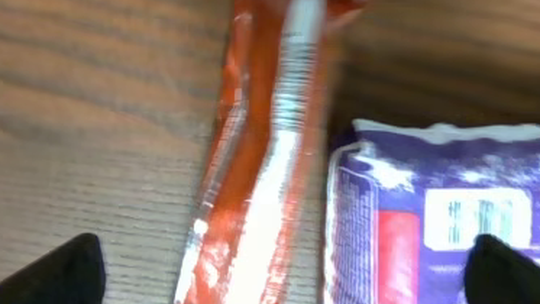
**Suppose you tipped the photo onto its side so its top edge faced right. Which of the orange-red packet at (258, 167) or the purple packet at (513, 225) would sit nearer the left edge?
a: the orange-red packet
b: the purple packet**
b

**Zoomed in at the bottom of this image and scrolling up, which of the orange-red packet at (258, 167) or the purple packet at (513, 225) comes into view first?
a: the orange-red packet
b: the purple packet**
b

